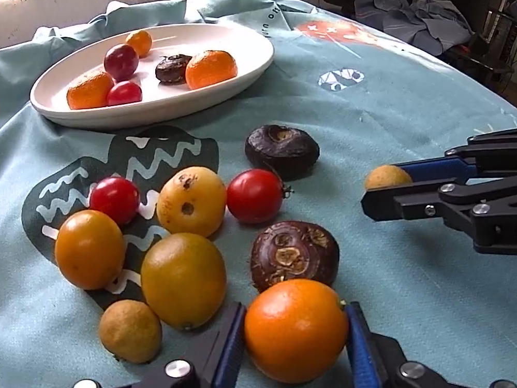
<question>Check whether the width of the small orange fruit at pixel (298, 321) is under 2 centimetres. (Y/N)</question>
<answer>N.</answer>
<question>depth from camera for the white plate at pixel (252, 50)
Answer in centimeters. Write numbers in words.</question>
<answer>Thirty-one centimetres.</answer>
